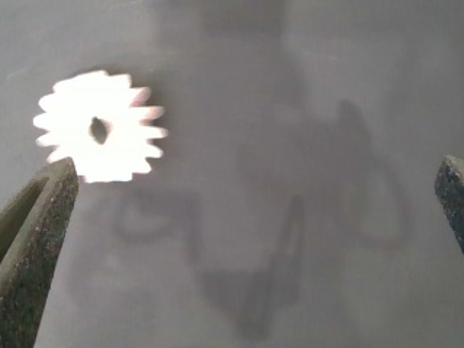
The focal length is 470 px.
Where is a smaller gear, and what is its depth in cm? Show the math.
Pixel: (96, 118)
Edge pixels: (97, 71), (102, 180)
Size in pixels = sqrt((102 - 97)**2 + (180 - 71)**2) = 109 px
True size ~ 4.8 cm
Distance = focal length * true size / size in pixels = 470 * 4.8 / 109 = 20.7 cm
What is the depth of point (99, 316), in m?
0.280
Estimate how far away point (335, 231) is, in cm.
25.5
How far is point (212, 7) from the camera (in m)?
0.212
